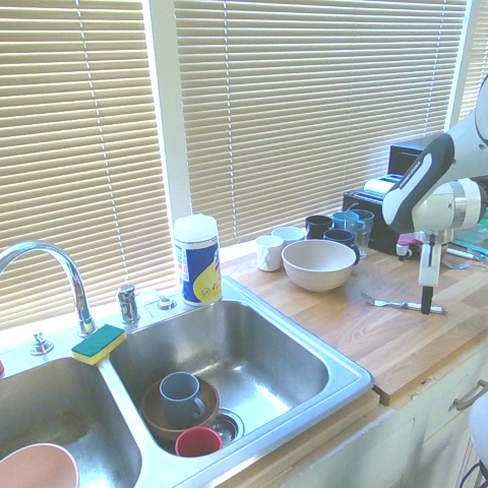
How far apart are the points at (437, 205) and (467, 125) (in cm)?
19.4
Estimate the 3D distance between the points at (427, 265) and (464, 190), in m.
0.170
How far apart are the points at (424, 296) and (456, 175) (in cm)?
36.8
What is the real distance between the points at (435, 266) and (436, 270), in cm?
0.9
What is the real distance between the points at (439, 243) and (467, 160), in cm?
32.4
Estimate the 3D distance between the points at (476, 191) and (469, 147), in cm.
19.6
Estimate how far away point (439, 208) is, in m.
0.731
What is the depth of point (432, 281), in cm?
82.2
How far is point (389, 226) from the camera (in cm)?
77.6
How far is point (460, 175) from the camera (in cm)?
60.3
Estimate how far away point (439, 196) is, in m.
0.732
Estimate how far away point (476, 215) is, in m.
0.726
